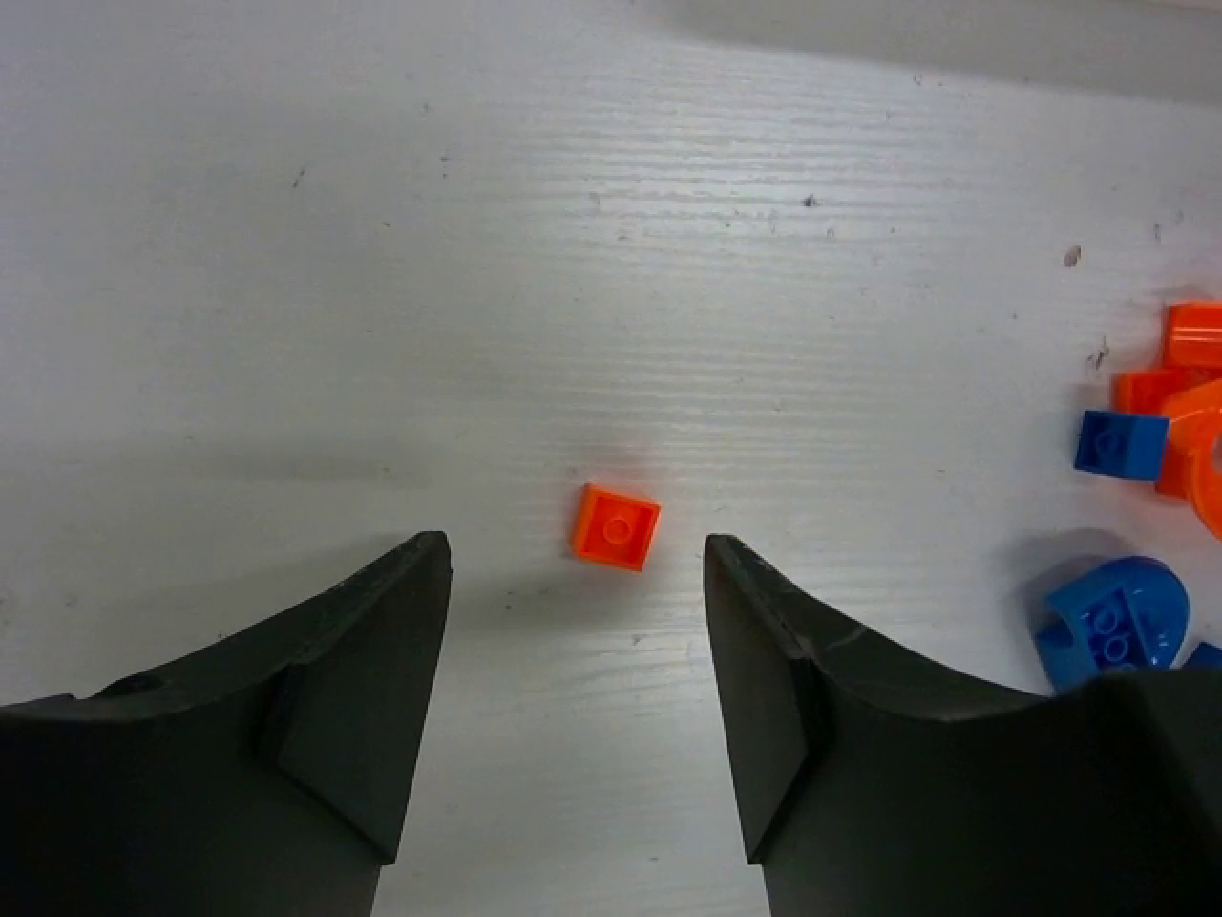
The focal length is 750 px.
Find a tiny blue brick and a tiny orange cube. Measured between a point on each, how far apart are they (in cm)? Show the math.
Tiny blue brick: at (1117, 444), depth ≈ 17.9 cm
Tiny orange cube: at (613, 533), depth ≈ 16.6 cm
Difference across the image ≈ 12.4 cm
Depth difference = 17.9 - 16.6 = 1.3 cm
Distance = √(difference across the image² + depth difference²) = √(12.4² + 1.3²) = 12.5 cm
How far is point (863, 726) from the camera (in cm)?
6.0
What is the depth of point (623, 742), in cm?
18.2
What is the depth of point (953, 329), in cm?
18.0
